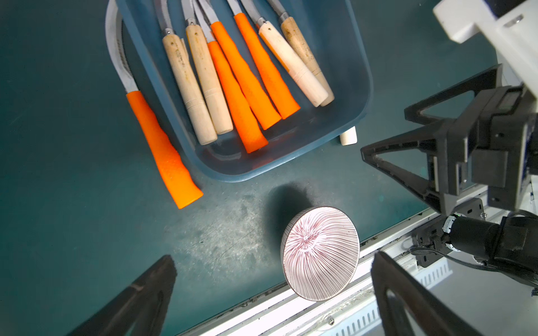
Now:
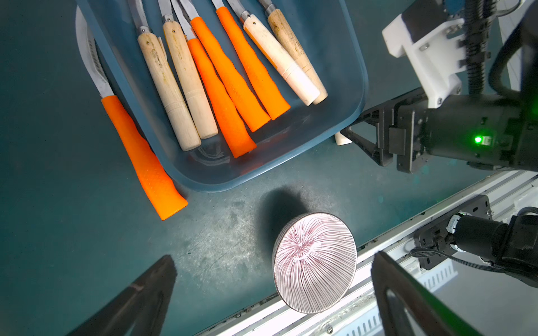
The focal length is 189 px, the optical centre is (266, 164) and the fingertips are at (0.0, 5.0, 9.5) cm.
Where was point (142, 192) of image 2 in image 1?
[161, 182]
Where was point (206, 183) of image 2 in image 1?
[223, 173]
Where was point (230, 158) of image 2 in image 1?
[242, 153]
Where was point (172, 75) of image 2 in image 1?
[193, 74]
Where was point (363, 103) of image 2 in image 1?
[368, 106]
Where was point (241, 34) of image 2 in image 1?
[257, 38]
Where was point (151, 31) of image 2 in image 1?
[175, 33]
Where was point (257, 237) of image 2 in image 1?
[265, 229]
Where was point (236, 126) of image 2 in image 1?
[250, 123]
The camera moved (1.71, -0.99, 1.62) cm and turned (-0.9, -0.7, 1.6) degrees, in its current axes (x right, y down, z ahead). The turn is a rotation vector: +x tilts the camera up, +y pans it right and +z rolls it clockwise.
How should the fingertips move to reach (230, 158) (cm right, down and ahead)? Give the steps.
Same point in image 1: (242, 153)
Lens distortion: small
Corrected for the turn = (242, 153) rotated by (0.9, 0.7, -1.6) degrees = (244, 151)
Disparity in x = 244 - 230 = 14 px
Pixels from centre = 244 - 266 = -22 px
Depth = (focal length * move right - pixels from centre * move ahead) / disparity = (189 * 1.71 - (-22) * 1.62) / 14 = (323.19 - (-35.64)) / 14 = 358.83 / 14 = 25.6 cm
Right of the camera = (x - centre x) * depth / focal length = (230 - 266) * 25.6 / 189 = -4.9 cm
Down from the camera = (y - centre y) * depth / focal length = (158 - 164) * 25.6 / 189 = -0.8 cm
Offset = (right, down, depth) - fingertips = (-4.9, -0.8, 25.6) - (0.0, 5.0, 9.5) = (-4.9, -5.8, 16.1) cm
Would closing now pinch that exact spot? no
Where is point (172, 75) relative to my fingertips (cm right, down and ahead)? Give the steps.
Same point in image 1: (193, 74)
Lens distortion: small
Corrected for the turn = (193, 74) rotated by (0.9, 0.7, -1.6) degrees = (193, 73)
Disparity in x = 193 - 172 = 21 px
Pixels from centre = 193 - 266 = -73 px
Depth = (focal length * move right - pixels from centre * move ahead) / disparity = (189 * 1.71 - (-73) * 1.62) / 21 = (323.19 - (-118.26)) / 21 = 441.45 / 21 = 21.0 cm
Right of the camera ~ -10.5 cm
Down from the camera ~ -9.3 cm
Offset = (right, down, depth) - fingertips = (-10.5, -9.3, 21.0) - (0.0, 5.0, 9.5) = (-10.5, -14.3, 11.5) cm
Would closing now pinch that exact spot? no
